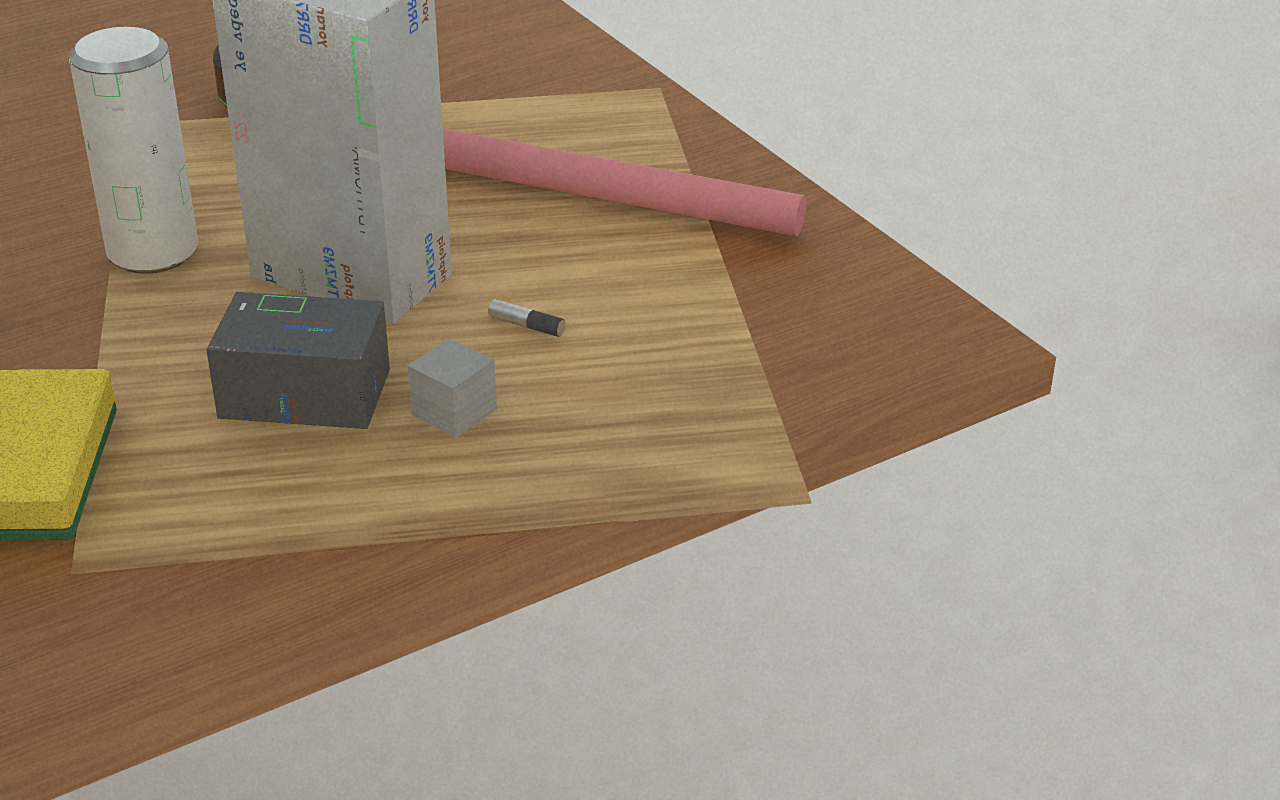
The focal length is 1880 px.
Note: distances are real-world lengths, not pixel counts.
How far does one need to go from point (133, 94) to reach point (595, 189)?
28.1 centimetres

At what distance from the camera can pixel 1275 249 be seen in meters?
2.835

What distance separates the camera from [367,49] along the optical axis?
3.108ft

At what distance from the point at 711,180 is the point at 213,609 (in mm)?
425

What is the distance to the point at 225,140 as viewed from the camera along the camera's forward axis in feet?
3.992

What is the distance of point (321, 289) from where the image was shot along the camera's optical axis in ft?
3.477

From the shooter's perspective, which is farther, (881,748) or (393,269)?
(881,748)

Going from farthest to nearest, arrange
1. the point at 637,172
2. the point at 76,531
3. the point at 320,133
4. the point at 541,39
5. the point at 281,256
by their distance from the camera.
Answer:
1. the point at 541,39
2. the point at 637,172
3. the point at 281,256
4. the point at 320,133
5. the point at 76,531

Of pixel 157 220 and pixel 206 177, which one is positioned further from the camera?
pixel 206 177

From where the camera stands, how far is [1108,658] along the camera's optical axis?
212.3cm

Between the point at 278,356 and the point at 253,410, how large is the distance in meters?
0.039

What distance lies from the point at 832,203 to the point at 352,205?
0.311 meters

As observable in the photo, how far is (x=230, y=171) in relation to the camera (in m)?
1.184

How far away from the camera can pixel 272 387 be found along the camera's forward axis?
3.143 feet

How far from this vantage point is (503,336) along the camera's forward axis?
103.8cm

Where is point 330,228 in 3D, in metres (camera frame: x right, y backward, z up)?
(-0.170, -1.030, 0.094)

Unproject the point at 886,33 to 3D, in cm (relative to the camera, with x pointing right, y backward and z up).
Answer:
(45.1, -343.3, 67.1)

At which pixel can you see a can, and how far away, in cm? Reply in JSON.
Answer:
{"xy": [134, 148], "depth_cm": 103.5}

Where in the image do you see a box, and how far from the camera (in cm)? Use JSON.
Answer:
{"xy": [299, 360], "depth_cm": 94.6}
